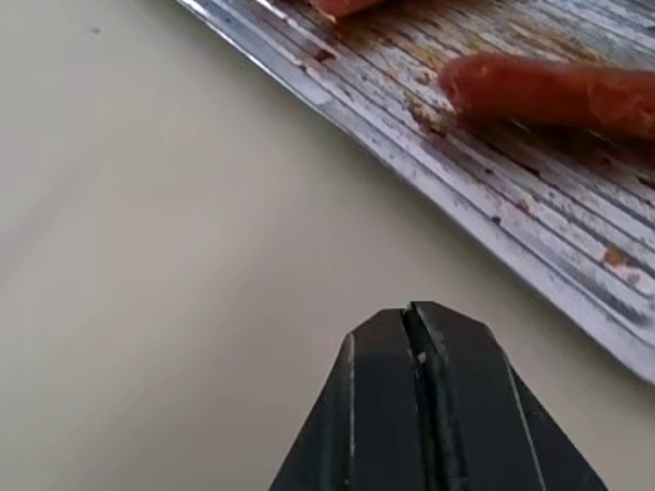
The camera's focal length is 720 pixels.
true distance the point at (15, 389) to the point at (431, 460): 9 centimetres.
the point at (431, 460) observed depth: 6 centimetres.
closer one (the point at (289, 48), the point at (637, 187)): The point at (637, 187).
